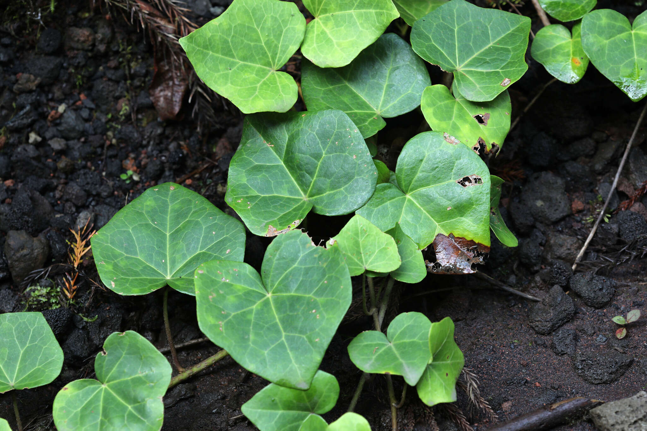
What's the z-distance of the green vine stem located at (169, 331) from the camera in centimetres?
22.9 cm.

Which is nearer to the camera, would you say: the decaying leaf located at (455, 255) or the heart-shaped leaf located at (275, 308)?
The heart-shaped leaf.

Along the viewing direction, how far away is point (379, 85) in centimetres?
25.3 cm.

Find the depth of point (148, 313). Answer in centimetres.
25.5 cm.

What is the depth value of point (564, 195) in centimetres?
28.4 cm.

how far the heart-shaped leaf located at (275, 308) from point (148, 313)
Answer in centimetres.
8.2 cm.

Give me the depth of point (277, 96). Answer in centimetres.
23.6 cm.

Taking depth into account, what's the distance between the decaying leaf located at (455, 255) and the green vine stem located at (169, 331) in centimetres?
11.8 cm.

